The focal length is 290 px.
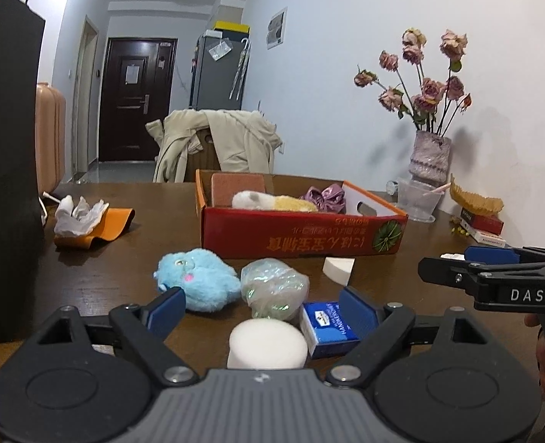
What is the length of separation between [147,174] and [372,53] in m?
3.271

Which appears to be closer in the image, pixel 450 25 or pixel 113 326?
pixel 113 326

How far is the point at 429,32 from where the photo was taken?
0.792m

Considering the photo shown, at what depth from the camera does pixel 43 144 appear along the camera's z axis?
0.390 m

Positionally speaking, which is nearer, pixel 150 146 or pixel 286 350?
pixel 286 350

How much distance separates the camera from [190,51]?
12.831 feet

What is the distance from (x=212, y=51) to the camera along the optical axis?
2.638m

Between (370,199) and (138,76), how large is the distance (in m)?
4.594

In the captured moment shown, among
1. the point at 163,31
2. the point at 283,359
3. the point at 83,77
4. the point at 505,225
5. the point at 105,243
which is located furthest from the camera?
the point at 163,31

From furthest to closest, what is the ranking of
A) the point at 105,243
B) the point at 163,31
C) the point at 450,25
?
the point at 163,31 → the point at 450,25 → the point at 105,243

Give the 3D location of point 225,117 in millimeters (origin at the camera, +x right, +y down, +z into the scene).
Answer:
(-203, -454, 1186)

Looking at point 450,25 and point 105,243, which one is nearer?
point 105,243

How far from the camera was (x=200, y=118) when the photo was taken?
1.151 m

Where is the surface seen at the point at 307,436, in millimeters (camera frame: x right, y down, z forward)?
(7, 38, 40)

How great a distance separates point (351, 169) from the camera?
4.386ft

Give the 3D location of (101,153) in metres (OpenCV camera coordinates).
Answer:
(-2.764, -1.105, 3.958)

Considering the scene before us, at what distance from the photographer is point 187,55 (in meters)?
3.925

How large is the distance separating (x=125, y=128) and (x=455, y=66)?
461.8 cm

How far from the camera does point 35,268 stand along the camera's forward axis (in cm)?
26.0

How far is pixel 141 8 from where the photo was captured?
3.135m

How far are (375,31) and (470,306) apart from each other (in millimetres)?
1268

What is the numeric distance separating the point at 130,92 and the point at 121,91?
0.477 ft
